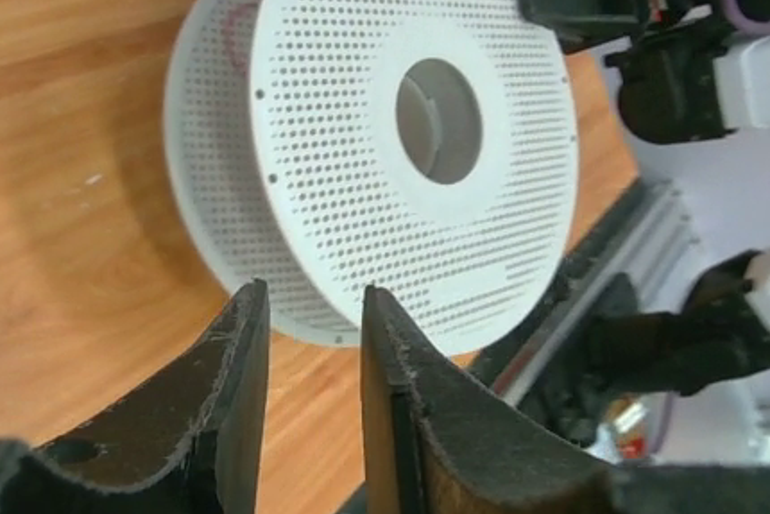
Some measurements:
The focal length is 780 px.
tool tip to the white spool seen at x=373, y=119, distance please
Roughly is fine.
17 centimeters.
